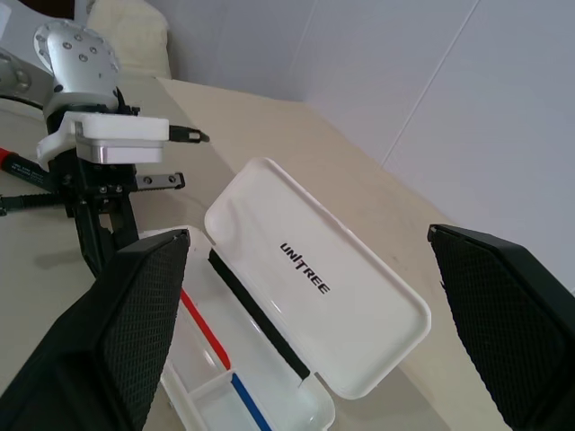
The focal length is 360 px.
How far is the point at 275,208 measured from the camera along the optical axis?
0.296 metres

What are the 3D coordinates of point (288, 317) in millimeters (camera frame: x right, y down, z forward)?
(4, 80, 273)

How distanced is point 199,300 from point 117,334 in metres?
0.225

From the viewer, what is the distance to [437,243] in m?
0.099

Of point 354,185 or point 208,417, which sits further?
point 354,185

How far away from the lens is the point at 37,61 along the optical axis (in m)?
0.224

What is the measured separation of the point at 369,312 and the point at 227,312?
0.358ft

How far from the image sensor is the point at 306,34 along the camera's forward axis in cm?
80.9

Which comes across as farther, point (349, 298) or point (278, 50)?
point (278, 50)

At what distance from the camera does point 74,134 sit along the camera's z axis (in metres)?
0.209

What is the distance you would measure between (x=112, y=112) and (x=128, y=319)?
9.01 inches

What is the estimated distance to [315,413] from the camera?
0.240 m

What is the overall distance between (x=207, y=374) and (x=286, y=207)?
0.137 metres

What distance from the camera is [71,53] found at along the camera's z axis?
234 mm

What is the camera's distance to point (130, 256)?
0.076 m

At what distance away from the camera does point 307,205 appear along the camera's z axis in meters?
0.283

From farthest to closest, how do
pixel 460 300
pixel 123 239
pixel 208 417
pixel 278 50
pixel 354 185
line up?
pixel 278 50
pixel 354 185
pixel 123 239
pixel 208 417
pixel 460 300

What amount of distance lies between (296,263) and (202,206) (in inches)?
5.93

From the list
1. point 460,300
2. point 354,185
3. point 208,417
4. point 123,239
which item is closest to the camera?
point 460,300

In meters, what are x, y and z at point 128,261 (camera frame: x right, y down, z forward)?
(-0.033, 0.010, 0.074)

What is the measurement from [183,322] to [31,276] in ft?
0.355

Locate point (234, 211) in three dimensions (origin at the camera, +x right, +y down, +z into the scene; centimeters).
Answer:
(-4.3, -0.2, 31.4)
